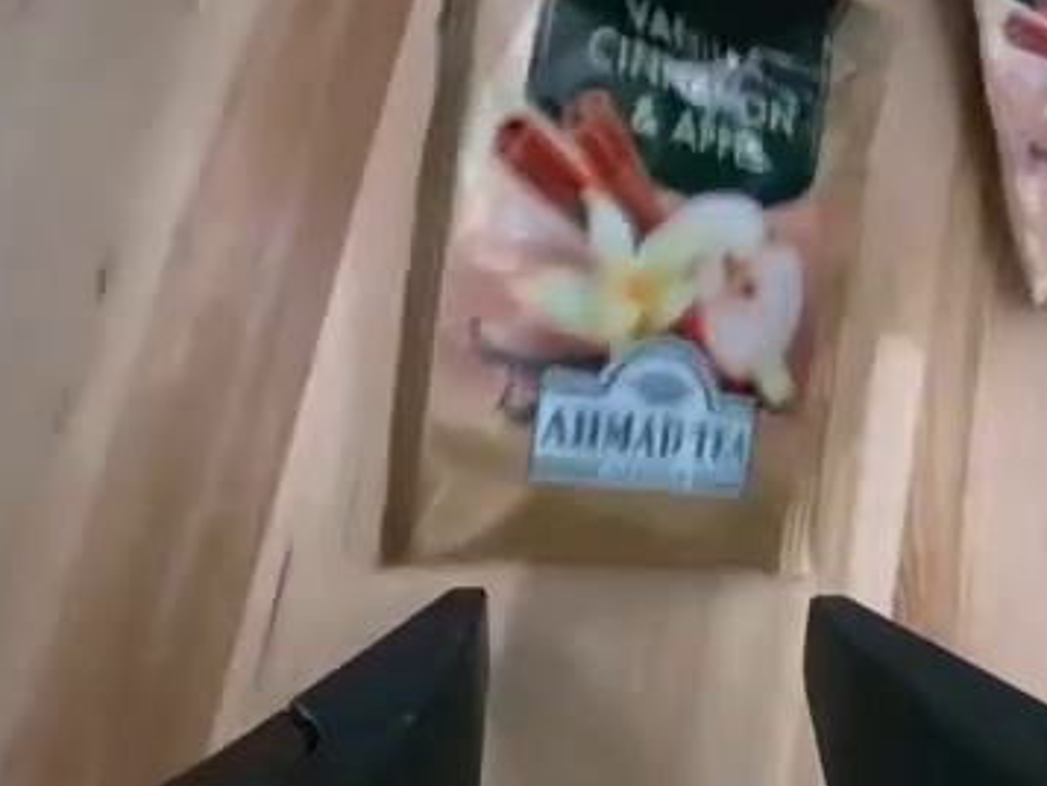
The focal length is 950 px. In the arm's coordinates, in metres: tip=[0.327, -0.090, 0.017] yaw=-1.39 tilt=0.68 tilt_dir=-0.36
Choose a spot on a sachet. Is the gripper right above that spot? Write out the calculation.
Sachet: pixel (629, 291)
Where the gripper would land: (618, 648)
Gap right in the picture ≈ -0.008 m
Gap up in the picture ≈ 0.039 m
Picture right, in the arm's axes = (cos(yaw), sin(yaw)) = (cos(-1.39), sin(-1.39)) = (0.180, -0.984)
Picture up, in the arm's axes = (-sin(yaw), cos(yaw)) = (0.984, 0.180)
Move = gap right × picture right + gap up × picture up = -0.008 × (0.180, -0.984) + 0.039 × (0.984, 0.180) = (0.037, 0.015) m
New position = tip + move = (0.327, -0.090) + (0.037, 0.015) = (0.364, -0.075) m
Length of the move = √(0.037² + 0.015²) = 0.040 m
Lined up (within 0.02 m)? 0.040 ≥ 0.02, so no
